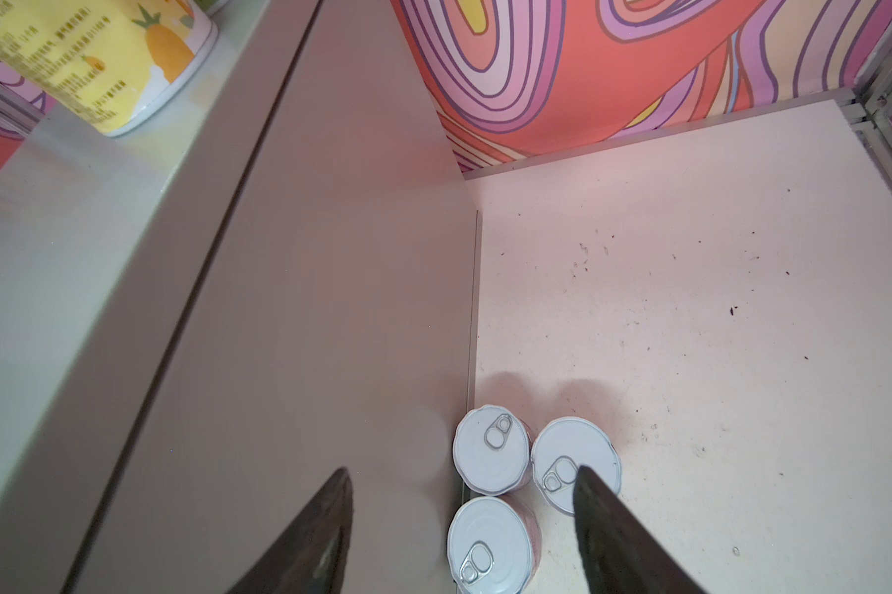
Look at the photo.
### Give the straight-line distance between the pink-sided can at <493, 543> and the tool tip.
approximately 24.6 cm

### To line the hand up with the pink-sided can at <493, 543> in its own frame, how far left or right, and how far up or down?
3.5 cm right, 22.0 cm down

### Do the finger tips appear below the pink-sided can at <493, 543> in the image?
no

